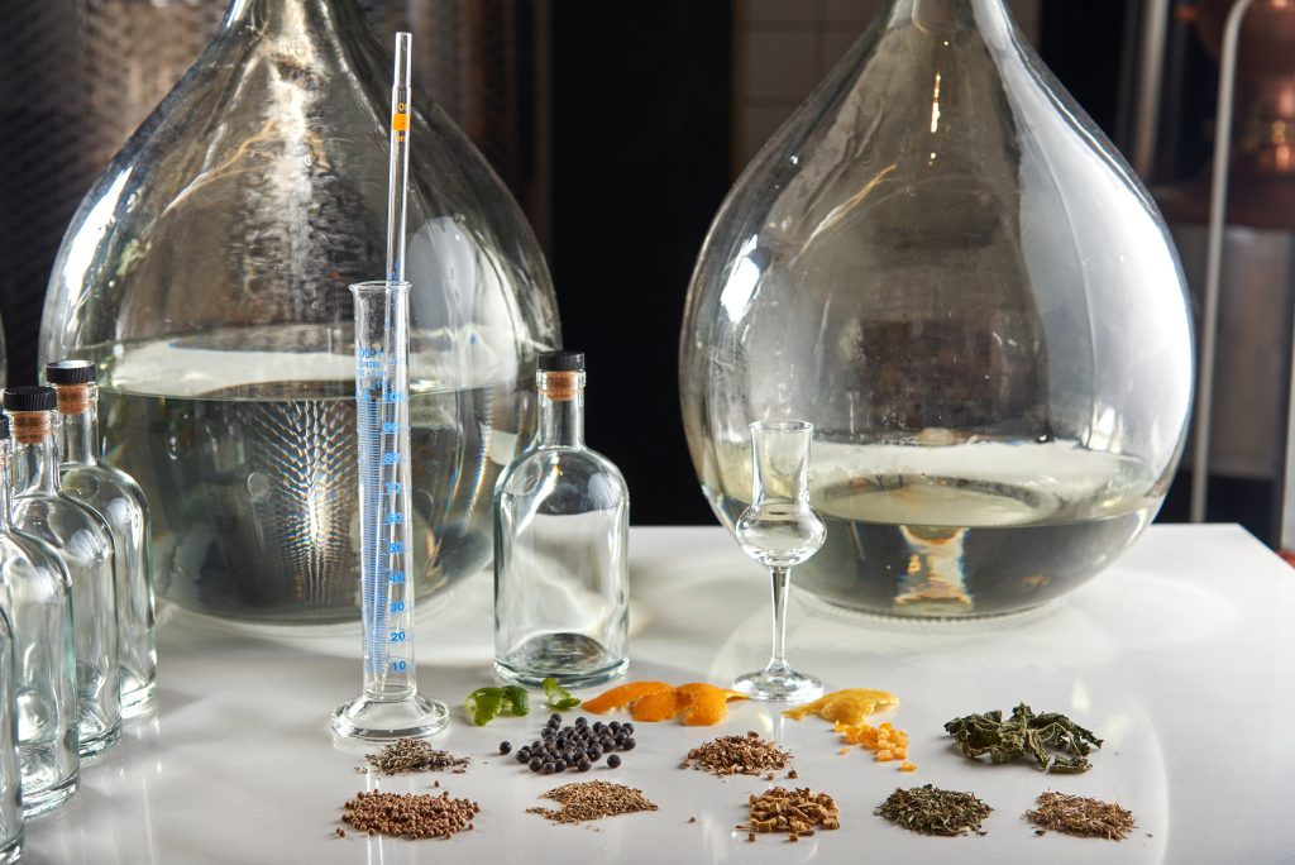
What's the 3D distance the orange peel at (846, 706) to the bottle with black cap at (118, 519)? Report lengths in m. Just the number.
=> 0.43
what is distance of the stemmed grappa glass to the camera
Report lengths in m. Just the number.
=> 1.33
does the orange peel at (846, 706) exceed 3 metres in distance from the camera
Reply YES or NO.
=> NO.
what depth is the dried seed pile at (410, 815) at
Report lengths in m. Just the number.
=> 1.19
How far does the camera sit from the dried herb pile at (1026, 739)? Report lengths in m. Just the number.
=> 1.28
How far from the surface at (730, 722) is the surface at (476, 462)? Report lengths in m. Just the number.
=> 0.25
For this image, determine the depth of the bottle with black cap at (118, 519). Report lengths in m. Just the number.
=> 1.30
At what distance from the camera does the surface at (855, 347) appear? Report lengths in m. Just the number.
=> 1.41
